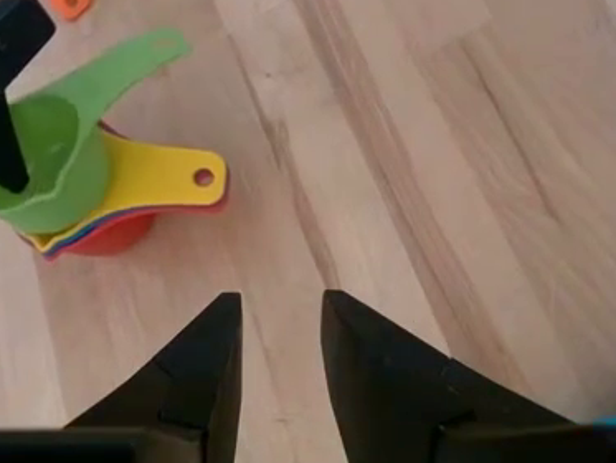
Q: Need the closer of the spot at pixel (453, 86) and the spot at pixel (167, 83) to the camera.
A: the spot at pixel (453, 86)
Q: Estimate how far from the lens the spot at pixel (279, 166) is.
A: approx. 31.8 centimeters
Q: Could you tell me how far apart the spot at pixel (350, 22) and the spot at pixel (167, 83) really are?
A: approx. 12.6 centimeters
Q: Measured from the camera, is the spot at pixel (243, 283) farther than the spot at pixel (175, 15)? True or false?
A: false
